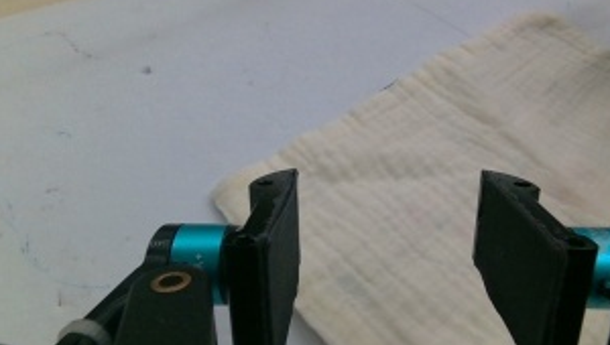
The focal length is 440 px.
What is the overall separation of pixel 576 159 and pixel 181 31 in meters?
0.246

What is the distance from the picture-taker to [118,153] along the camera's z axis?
21.8cm

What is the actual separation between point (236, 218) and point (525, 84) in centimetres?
20.3

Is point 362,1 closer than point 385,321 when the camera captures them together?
No

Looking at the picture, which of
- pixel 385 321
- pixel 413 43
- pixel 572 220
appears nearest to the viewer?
pixel 385 321

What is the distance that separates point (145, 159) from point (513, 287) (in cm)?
17.9

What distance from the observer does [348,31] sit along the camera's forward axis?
299 mm

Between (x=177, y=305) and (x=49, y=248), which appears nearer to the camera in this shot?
(x=177, y=305)

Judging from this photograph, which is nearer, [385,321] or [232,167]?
[385,321]

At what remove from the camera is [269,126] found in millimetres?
235

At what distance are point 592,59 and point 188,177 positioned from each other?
285 millimetres

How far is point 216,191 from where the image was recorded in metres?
0.205

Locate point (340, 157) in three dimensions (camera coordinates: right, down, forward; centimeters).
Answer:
(1.8, -0.8, 22.3)

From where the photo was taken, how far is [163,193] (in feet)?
0.667

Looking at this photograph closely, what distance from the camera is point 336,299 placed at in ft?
0.566

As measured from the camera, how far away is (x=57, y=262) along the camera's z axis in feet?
0.589

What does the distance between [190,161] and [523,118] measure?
0.188 meters

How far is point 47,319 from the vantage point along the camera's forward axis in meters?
0.165

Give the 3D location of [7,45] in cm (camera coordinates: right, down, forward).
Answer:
(-16.7, -7.2, 26.6)

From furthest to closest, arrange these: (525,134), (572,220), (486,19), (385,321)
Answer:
(486,19) > (525,134) > (572,220) > (385,321)

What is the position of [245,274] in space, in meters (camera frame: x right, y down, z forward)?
(-0.010, 0.017, 0.075)

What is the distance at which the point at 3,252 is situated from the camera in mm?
182

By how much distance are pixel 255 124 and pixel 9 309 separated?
0.423 ft
